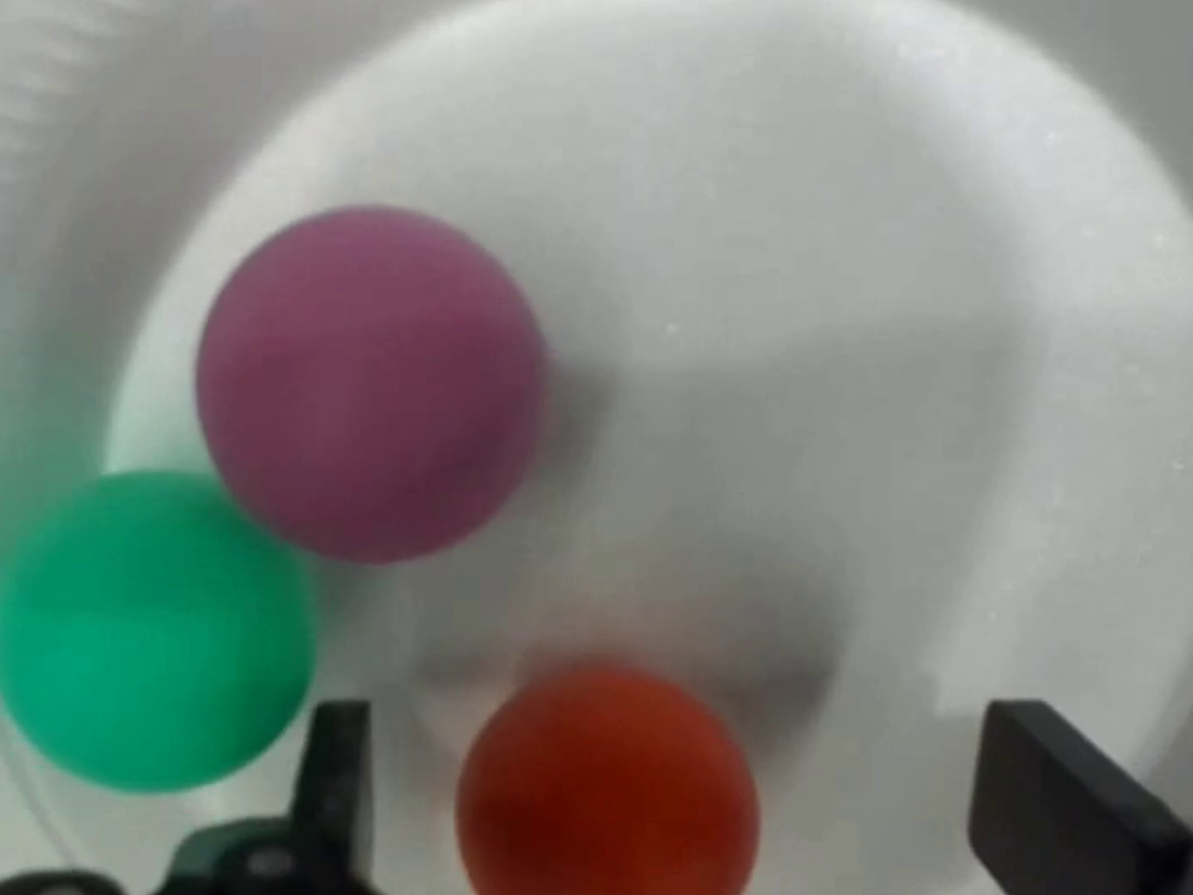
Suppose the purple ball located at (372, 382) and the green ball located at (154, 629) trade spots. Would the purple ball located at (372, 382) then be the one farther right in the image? no
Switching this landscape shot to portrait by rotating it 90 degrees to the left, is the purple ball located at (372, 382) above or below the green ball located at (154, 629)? above
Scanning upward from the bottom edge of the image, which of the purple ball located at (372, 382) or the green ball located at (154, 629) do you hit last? the purple ball
